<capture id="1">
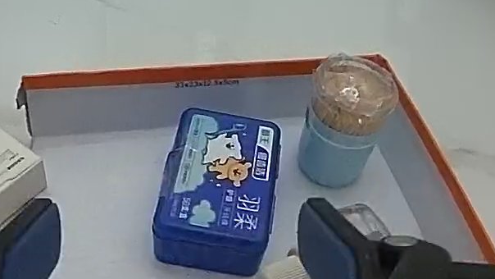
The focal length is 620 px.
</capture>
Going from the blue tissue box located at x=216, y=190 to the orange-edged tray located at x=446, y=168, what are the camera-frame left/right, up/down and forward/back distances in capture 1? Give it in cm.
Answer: 12.3 cm right / 0.8 cm up / 0.2 cm forward
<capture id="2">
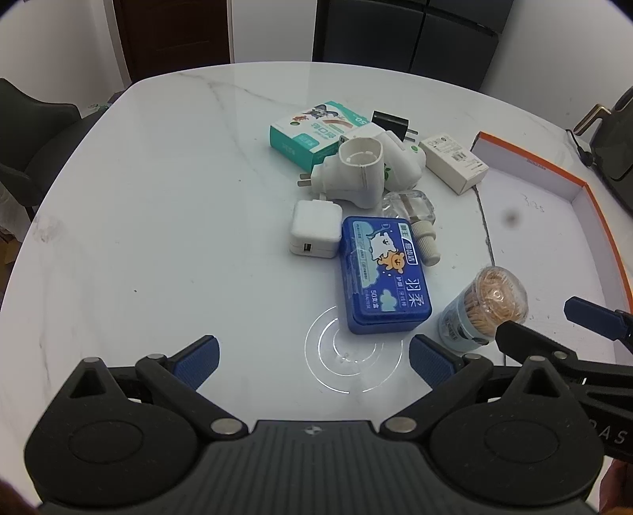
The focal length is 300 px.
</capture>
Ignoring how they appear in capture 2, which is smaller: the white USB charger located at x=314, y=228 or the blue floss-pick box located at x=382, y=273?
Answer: the white USB charger
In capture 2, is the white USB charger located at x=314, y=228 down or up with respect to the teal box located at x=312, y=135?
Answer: down
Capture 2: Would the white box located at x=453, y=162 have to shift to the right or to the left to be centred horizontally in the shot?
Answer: left
